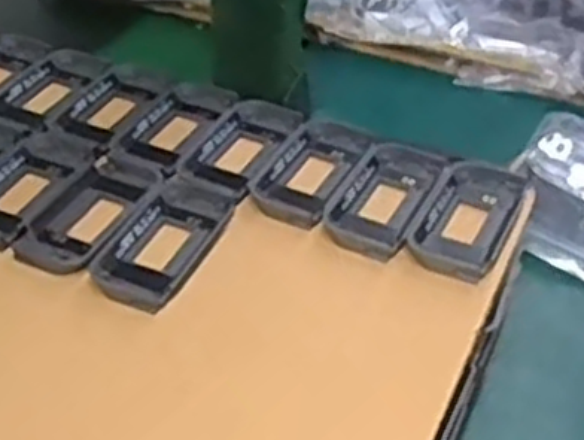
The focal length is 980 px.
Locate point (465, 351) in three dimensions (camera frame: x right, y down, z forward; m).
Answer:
(0.068, 0.051, 0.387)

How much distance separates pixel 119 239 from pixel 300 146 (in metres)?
0.108

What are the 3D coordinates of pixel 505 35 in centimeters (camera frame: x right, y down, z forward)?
(14.7, -12.7, 67.6)

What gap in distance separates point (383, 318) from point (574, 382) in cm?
13.6

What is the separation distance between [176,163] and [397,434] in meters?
0.178

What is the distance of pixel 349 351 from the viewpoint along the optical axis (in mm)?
388

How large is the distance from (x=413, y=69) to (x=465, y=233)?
0.272m

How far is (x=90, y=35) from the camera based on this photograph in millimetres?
774

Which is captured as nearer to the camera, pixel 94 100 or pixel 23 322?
pixel 23 322

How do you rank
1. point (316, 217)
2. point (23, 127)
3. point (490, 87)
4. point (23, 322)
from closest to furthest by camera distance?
point (23, 322)
point (316, 217)
point (23, 127)
point (490, 87)

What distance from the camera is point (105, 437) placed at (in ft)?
1.168

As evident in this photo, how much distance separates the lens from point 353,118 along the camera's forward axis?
682mm

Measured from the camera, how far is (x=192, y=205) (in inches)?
17.49

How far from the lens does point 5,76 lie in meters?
0.526

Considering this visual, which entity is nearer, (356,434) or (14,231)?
(356,434)

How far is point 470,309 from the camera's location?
15.94 inches

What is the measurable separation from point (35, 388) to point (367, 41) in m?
0.398

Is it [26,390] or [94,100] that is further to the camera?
[94,100]

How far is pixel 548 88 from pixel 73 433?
42.0 cm

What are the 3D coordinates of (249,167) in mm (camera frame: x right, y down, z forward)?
(-21, -25, 474)

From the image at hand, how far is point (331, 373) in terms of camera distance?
379 millimetres

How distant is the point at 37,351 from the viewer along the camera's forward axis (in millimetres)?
383

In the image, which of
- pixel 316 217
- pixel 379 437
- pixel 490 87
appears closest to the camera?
pixel 379 437
